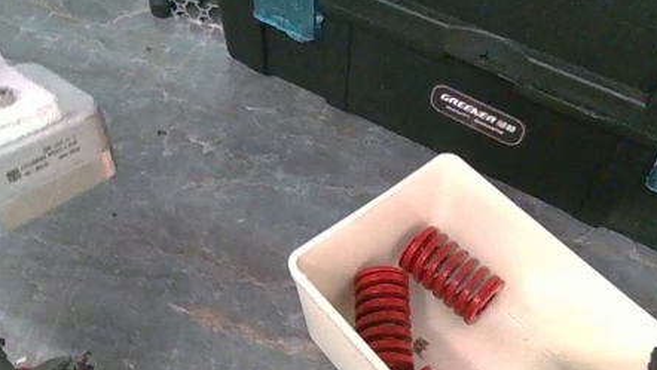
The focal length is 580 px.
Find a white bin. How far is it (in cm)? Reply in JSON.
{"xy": [549, 369], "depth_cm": 30.3}
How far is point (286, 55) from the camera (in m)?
0.399
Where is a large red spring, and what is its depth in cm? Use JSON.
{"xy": [439, 265], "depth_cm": 31.1}
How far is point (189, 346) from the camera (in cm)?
29.9
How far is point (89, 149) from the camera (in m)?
0.156
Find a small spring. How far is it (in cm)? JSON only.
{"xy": [382, 309], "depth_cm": 29.0}
